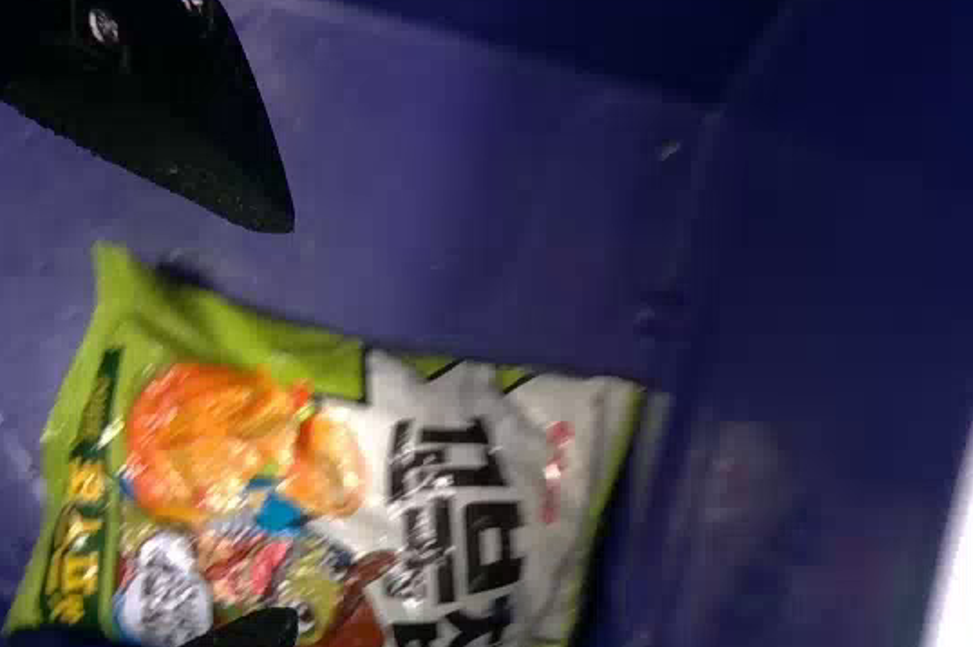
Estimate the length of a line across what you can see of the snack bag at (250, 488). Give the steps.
Actual size ≈ 23.7 cm
Edges: (42, 434), (586, 577)
Apparent size = √((586 − 42)² + (577 − 434)²) = 562 px
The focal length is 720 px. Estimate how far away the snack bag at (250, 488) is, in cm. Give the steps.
Distance = focal length × actual size ÷ apparent size = 720 × 23.7 ÷ 562 = 30.4 cm
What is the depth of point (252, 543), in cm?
28.3
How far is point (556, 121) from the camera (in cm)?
33.8
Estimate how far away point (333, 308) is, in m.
0.332
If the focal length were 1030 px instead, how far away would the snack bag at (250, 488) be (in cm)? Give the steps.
Distance = focal length × actual size ÷ apparent size = 1030 × 23.7 ÷ 562 = 43.4 cm
